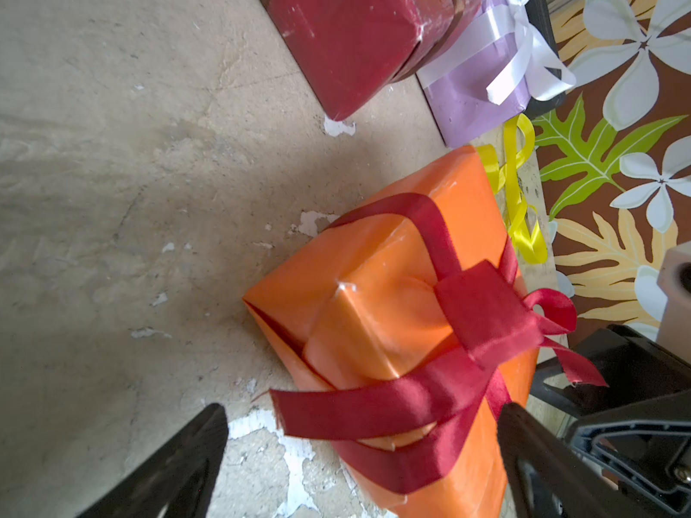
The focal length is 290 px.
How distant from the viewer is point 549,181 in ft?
1.977

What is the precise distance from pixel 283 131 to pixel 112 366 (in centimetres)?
13.0

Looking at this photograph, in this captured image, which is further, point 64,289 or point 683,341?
point 683,341

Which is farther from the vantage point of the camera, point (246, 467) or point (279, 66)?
point (279, 66)

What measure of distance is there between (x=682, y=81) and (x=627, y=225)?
0.236 meters

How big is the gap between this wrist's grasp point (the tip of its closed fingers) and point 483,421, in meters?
0.068

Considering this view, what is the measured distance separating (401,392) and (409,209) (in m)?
0.065

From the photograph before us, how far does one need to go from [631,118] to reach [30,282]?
31.02 inches

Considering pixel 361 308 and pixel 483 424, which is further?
pixel 483 424

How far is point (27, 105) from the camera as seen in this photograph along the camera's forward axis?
106 mm

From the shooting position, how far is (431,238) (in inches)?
4.60

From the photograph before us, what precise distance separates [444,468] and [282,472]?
0.081 metres

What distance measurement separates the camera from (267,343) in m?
0.149

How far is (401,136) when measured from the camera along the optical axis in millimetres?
249

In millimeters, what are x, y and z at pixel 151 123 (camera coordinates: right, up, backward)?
(-81, 54, -129)

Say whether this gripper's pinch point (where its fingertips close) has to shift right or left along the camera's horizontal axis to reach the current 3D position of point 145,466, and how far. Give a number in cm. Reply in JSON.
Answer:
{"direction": "left", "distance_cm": 5.4}

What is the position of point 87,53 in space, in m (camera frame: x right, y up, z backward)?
(-0.098, 0.074, -0.118)

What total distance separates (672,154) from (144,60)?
740mm

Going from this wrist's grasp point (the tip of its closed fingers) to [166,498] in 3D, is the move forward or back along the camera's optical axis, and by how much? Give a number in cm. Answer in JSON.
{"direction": "back", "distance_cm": 2.4}

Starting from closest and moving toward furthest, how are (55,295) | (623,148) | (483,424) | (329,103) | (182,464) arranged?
(182,464) → (55,295) → (483,424) → (329,103) → (623,148)

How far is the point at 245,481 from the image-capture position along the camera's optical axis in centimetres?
13.5

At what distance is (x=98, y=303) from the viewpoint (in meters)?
0.111

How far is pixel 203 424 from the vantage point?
8.6 centimetres

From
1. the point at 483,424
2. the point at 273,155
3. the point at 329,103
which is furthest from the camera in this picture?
the point at 329,103

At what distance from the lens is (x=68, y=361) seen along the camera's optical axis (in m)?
0.105

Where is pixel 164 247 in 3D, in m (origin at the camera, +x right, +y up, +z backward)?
(-0.074, 0.005, -0.126)

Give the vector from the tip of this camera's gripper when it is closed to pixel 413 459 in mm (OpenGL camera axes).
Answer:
(18, -19, -10)
